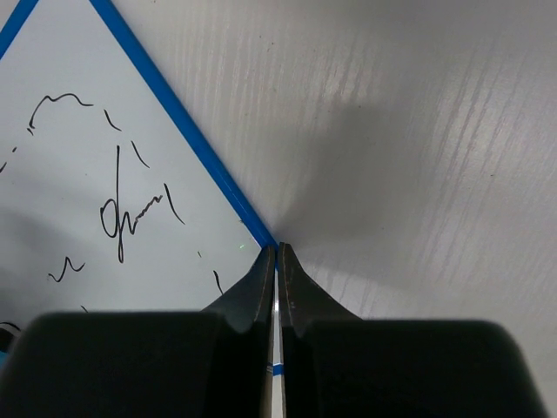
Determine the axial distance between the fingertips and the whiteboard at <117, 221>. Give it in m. 0.026 m
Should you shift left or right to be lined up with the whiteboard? Left
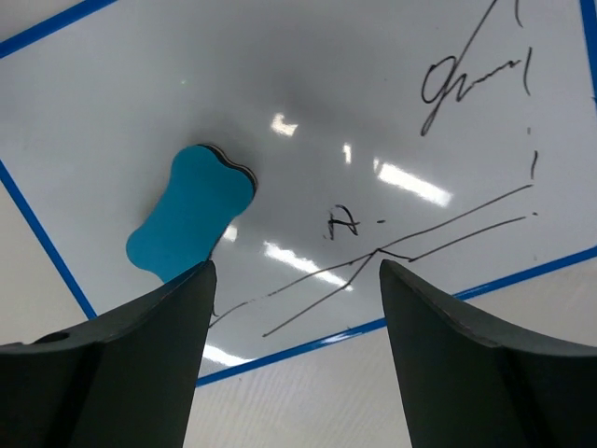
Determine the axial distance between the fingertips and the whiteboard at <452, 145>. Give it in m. 0.067 m
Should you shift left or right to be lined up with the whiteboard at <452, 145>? Right
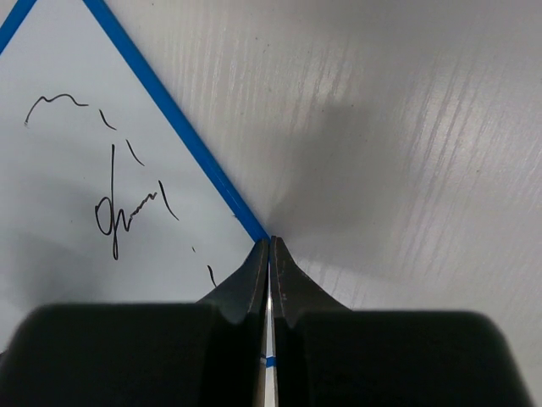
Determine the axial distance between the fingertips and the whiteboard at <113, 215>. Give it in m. 0.025 m
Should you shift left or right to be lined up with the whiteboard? Left
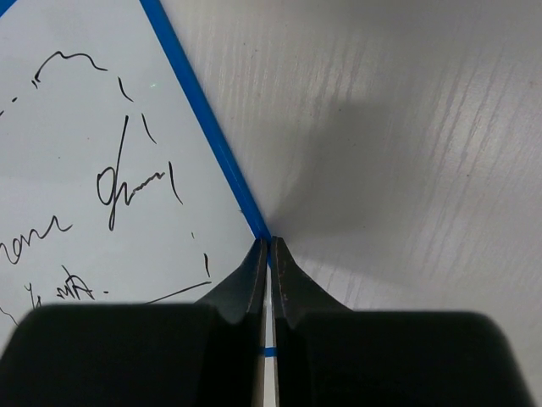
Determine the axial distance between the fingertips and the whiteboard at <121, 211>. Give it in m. 0.028 m
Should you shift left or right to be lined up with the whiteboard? Left
